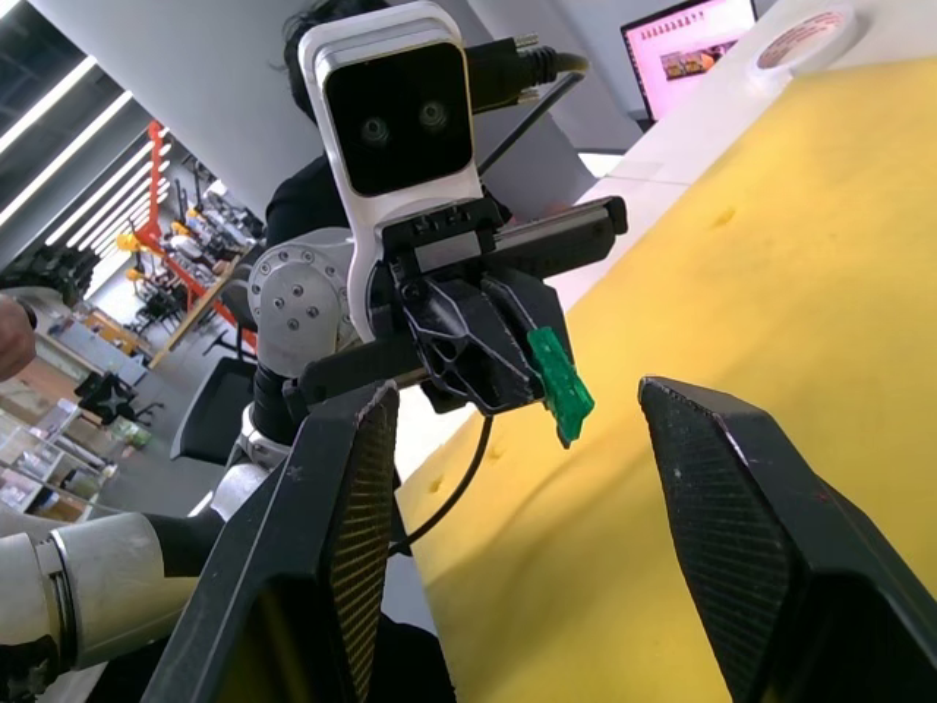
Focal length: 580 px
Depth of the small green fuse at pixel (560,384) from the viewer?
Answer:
It's roughly 0.108m from the lens.
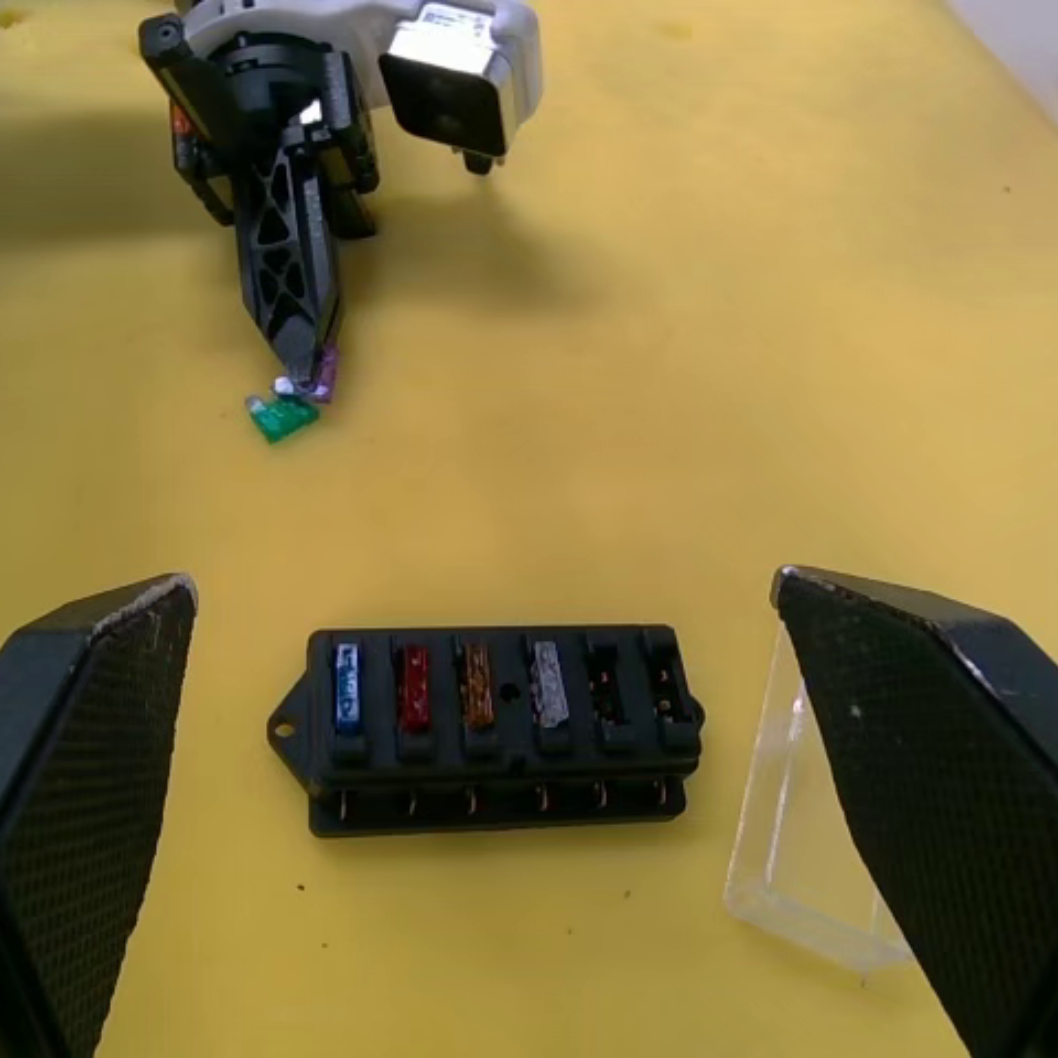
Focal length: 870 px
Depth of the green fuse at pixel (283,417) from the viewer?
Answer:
It's roughly 0.250m from the lens.
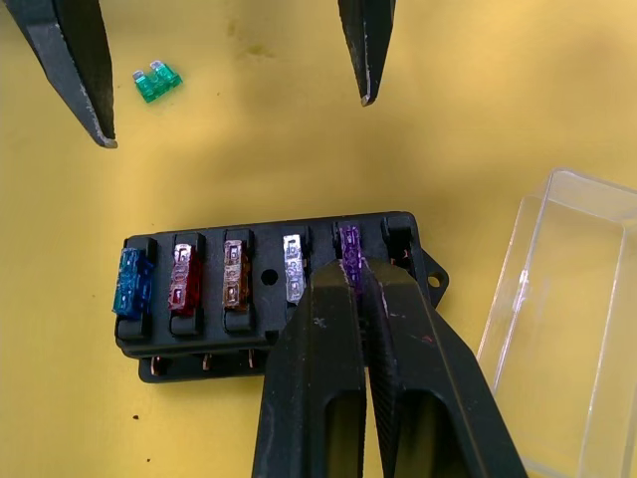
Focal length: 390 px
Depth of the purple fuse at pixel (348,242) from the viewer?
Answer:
It's roughly 0.107m from the lens.
